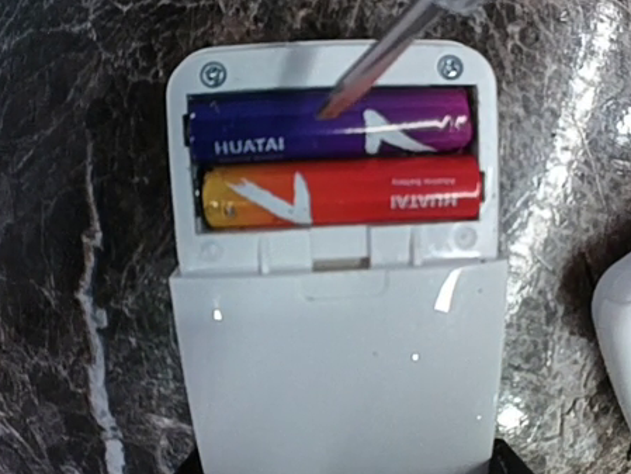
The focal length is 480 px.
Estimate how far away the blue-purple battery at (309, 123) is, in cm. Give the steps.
True span ≈ 4.4 cm
Endpoints: (188, 130), (470, 116)
Span in the image = √((470 − 188)² + (130 − 116)²) = 282 px
Distance = focal length × true span ÷ span in the image = 480 × 4.4 ÷ 282 = 7.5 cm
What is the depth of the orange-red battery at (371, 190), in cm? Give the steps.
True span ≈ 4.3 cm
Endpoints: (203, 198), (481, 186)
Span in the image = √((481 − 203)² + (198 − 186)²) = 278 px
Distance = focal length × true span ÷ span in the image = 480 × 4.3 ÷ 278 = 7.4 cm
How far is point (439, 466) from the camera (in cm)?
7.9
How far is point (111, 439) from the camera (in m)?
0.10
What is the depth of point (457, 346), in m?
0.08
